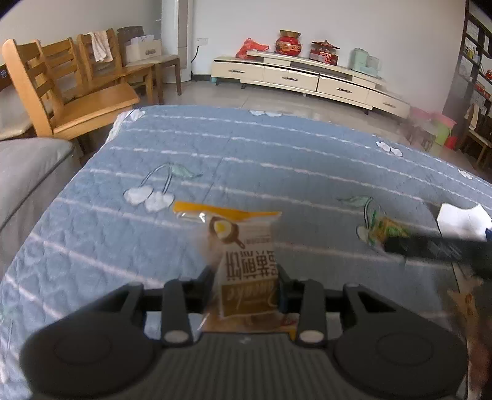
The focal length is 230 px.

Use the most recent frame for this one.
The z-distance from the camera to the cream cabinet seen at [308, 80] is 197.7 cm.
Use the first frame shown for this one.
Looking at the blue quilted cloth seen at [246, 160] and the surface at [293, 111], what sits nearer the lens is the blue quilted cloth seen at [246, 160].
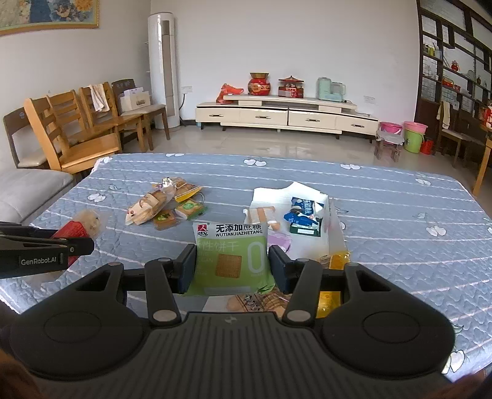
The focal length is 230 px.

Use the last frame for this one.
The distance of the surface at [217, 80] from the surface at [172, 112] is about 69.6 cm.
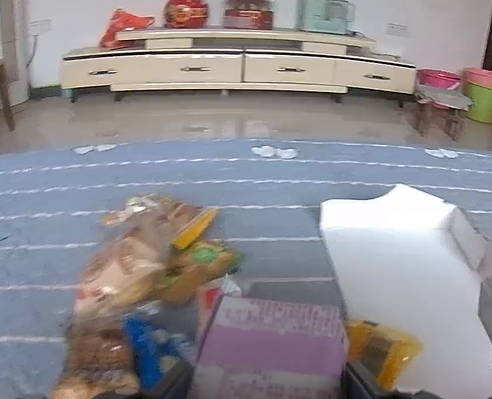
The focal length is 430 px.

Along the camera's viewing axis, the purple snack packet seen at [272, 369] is 12.4 cm out.
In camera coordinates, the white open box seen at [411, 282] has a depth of 37.1 cm.
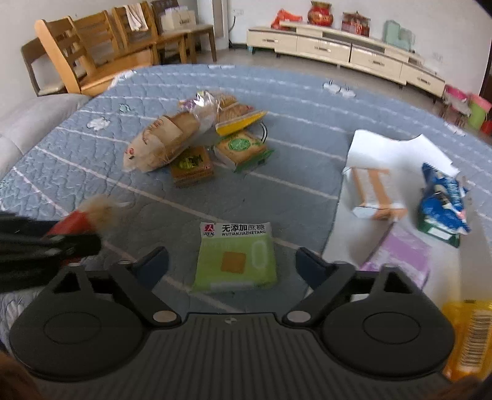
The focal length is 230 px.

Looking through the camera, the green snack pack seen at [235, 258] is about 15.1 cm away.
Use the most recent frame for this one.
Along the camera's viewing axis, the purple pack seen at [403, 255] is 13.3 cm out.
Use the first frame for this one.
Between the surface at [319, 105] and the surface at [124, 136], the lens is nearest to the surface at [124, 136].
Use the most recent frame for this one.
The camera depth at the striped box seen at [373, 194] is 17.8 cm.
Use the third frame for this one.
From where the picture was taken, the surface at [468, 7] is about 255.3 cm away.
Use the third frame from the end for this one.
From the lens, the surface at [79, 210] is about 46.9 cm away.
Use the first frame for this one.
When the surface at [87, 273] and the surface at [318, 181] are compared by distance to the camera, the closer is the surface at [87, 273].
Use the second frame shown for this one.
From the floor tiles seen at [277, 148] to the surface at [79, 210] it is 201.8 cm.
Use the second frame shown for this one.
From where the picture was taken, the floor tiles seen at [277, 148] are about 224.5 cm away.
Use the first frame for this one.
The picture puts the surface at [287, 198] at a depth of 25.8 cm.
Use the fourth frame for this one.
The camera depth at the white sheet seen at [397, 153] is 22.3 cm.
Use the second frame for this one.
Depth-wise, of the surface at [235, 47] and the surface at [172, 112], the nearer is the surface at [235, 47].
